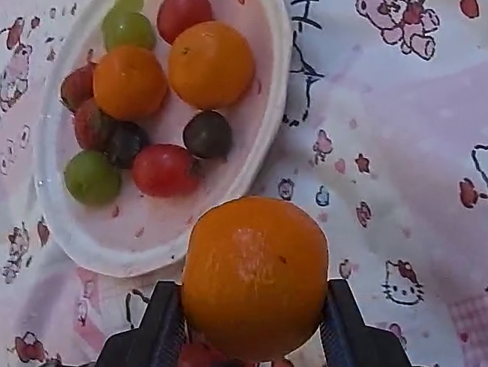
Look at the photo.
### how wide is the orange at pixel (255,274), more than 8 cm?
no

